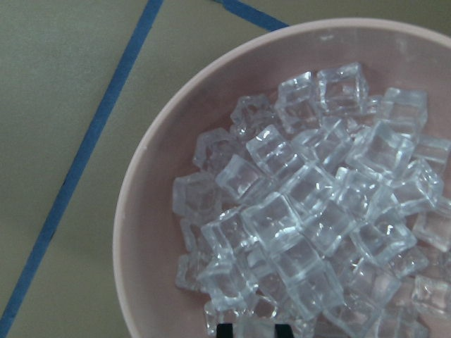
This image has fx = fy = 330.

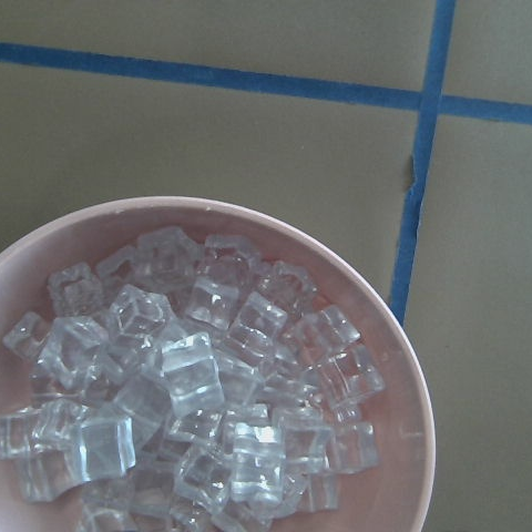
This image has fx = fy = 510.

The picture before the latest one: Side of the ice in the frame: right.
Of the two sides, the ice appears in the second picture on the left.
